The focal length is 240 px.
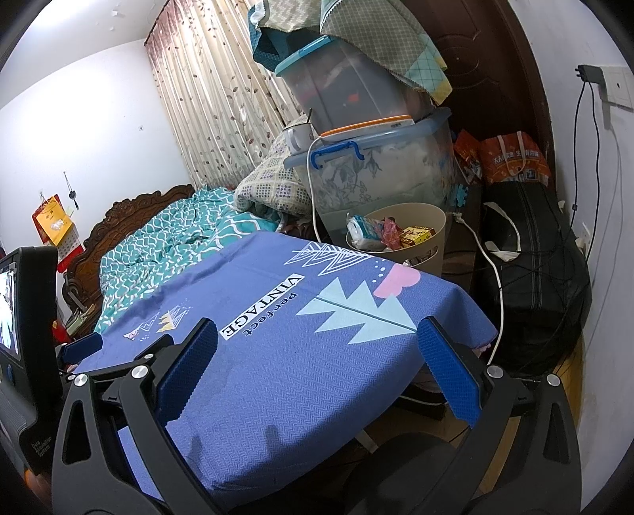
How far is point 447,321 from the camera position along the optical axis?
25.2 centimetres

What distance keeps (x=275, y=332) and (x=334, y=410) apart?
0.148 meters

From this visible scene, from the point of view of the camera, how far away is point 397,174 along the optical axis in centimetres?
54.6

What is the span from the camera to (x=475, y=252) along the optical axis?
0.596 m

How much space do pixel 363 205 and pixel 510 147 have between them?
33.05 inches

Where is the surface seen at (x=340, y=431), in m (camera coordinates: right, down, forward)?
(0.023, 0.168, 0.188)

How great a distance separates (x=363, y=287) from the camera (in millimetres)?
327

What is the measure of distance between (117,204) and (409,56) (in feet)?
8.235

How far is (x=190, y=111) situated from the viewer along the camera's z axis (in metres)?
1.787

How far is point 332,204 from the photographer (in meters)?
0.720

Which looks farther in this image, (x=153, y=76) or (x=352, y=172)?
(x=153, y=76)

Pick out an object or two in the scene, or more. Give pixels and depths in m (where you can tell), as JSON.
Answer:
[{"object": "trash bin", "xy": [434, 241], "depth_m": 0.399}, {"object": "black bag", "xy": [539, 253]}, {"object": "white cable", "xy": [500, 287]}]

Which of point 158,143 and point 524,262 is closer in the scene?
point 524,262

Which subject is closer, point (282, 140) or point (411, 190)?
point (411, 190)

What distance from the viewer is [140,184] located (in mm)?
1916

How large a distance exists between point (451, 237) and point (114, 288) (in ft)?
5.140

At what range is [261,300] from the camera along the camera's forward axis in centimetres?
40.3

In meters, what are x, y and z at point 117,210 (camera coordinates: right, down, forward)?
(-1.907, -0.419, 1.723)
